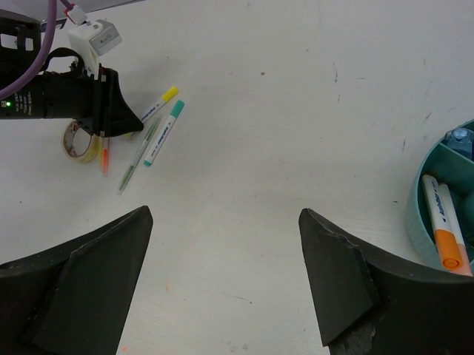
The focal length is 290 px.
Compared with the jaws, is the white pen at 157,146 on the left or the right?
left

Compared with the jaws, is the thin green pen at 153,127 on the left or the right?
left

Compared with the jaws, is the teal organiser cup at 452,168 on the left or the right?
right

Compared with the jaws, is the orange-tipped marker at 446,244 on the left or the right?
right

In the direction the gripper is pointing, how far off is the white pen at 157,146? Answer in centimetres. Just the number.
26.5

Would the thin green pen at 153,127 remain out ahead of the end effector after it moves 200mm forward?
yes

